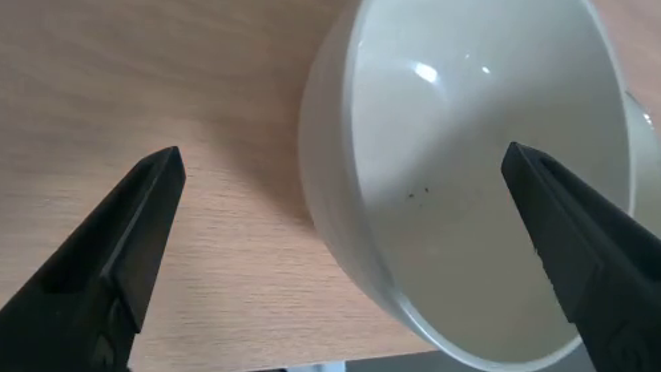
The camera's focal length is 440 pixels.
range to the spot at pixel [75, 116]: 12 centimeters
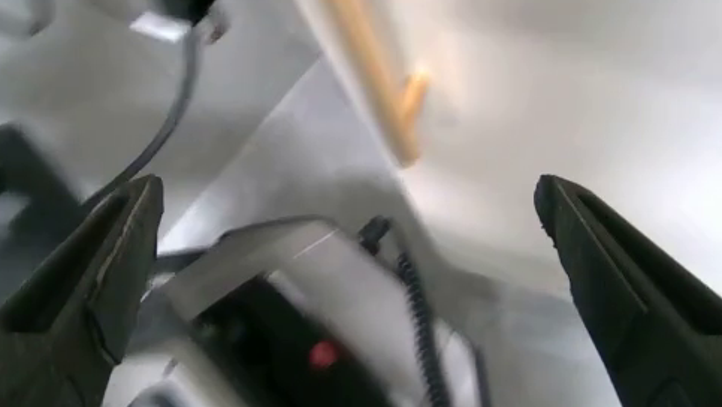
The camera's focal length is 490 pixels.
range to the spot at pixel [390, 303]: 71 centimeters
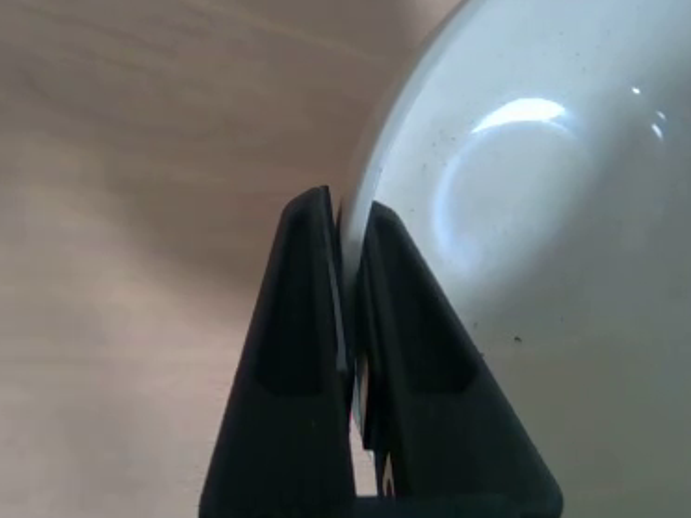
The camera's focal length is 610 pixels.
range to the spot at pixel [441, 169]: 17 centimeters
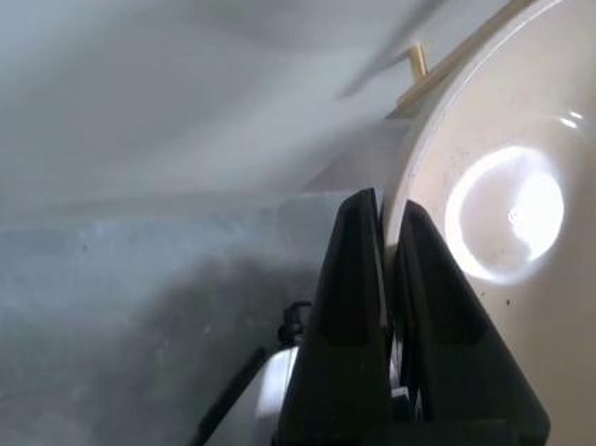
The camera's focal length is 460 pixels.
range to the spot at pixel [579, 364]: 17 centimeters
